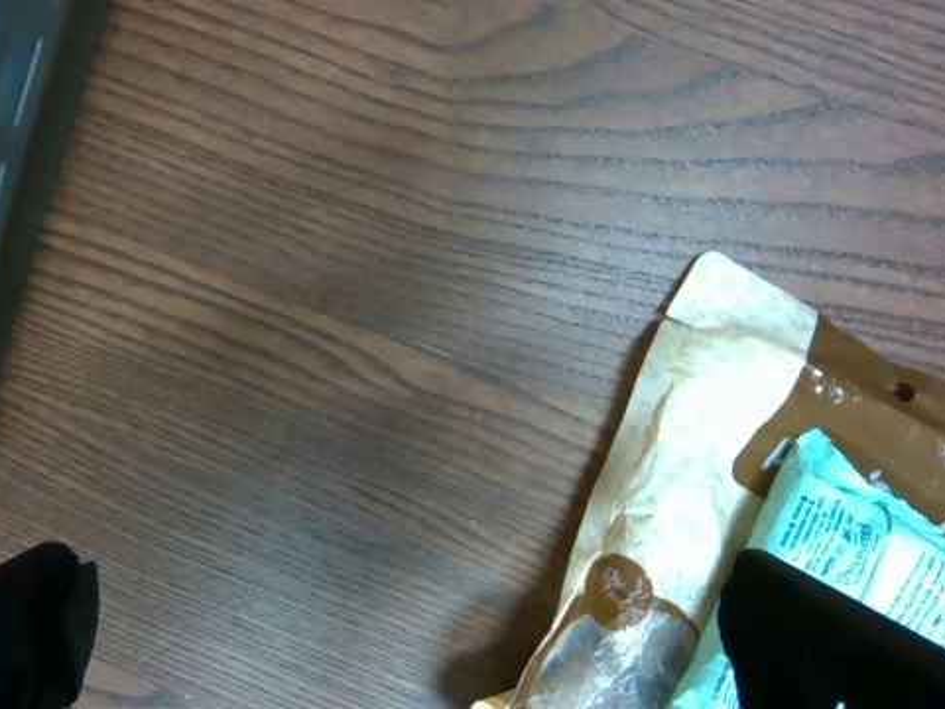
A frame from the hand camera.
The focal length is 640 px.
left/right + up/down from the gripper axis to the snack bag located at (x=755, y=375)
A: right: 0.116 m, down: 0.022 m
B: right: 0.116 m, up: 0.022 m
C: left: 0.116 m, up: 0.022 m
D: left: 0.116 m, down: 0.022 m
A
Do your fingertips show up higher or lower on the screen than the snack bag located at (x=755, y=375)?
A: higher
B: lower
B
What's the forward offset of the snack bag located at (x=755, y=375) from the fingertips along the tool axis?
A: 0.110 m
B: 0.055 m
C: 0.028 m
A
